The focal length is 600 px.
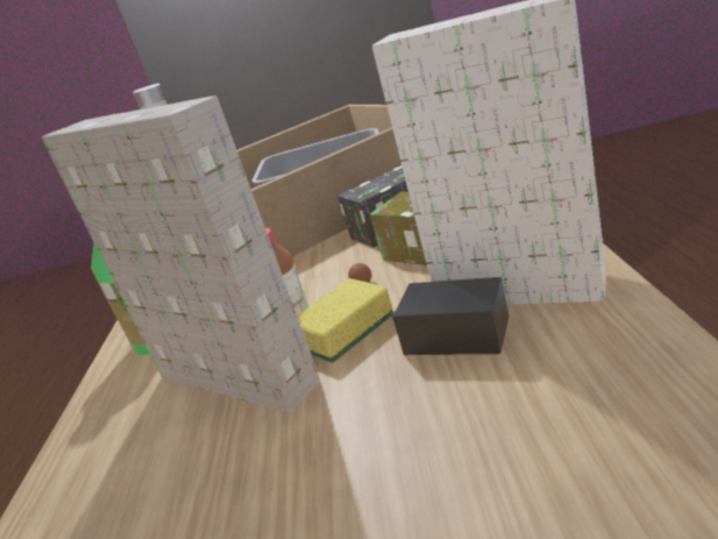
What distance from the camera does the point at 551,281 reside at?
1.977ft

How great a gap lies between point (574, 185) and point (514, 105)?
0.303 ft

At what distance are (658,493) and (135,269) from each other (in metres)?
0.488

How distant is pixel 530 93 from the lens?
0.518 metres

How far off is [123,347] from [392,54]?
0.519 meters

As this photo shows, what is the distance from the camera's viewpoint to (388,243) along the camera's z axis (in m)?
0.790

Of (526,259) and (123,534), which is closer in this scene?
(123,534)

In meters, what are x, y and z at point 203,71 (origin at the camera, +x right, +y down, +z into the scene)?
(-0.362, -0.460, 1.371)

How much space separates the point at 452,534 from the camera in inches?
16.04

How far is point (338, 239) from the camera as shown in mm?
924

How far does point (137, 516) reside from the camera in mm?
504

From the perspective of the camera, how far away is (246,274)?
0.515m

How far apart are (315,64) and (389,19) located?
0.646 feet

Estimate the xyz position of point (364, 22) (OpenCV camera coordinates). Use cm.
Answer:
(1.3, -56.6, 135.3)

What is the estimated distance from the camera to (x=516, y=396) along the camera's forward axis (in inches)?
20.03

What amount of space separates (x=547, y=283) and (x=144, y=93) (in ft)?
1.557

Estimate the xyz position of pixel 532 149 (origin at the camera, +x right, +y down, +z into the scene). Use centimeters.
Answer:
(15.8, -11.0, 54.2)

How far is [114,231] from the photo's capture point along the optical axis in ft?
1.912

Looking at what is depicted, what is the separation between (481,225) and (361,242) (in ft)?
1.010
